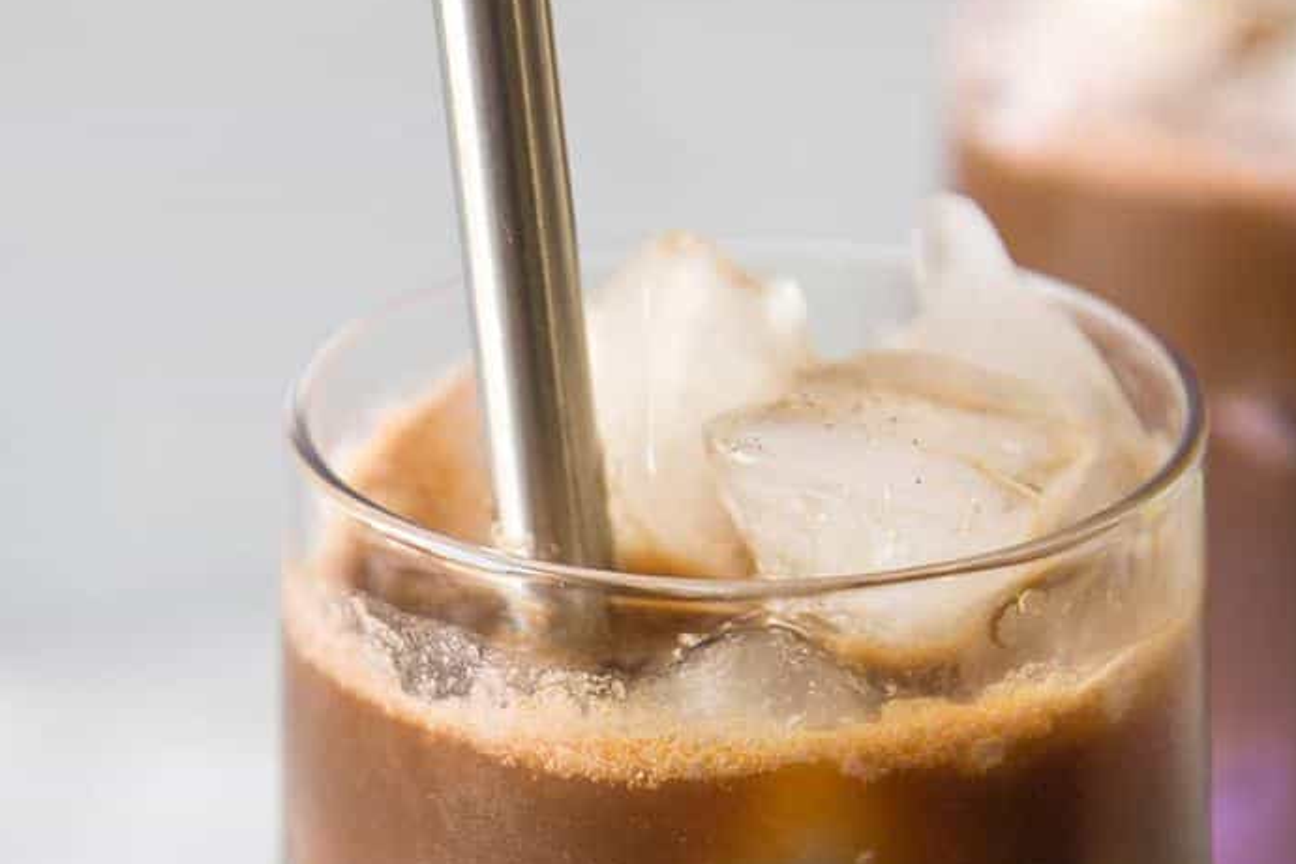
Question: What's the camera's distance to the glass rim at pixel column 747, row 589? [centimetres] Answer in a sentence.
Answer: The glass rim at pixel column 747, row 589 is at a depth of 43.7 centimetres.

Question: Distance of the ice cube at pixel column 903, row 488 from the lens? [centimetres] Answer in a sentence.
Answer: The z-distance from the camera to the ice cube at pixel column 903, row 488 is 45.3 centimetres.

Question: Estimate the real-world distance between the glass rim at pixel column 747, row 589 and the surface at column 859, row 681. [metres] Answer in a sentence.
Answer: From the glass rim at pixel column 747, row 589 to the surface at column 859, row 681 it is 0.013 metres.

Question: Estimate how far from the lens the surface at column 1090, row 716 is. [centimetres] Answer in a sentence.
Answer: The distance between the lens and the surface at column 1090, row 716 is 45.6 centimetres.

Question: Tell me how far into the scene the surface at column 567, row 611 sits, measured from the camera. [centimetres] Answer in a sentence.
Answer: The camera sees the surface at column 567, row 611 at a depth of 44.4 centimetres.

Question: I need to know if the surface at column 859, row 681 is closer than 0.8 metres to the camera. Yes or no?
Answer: Yes.

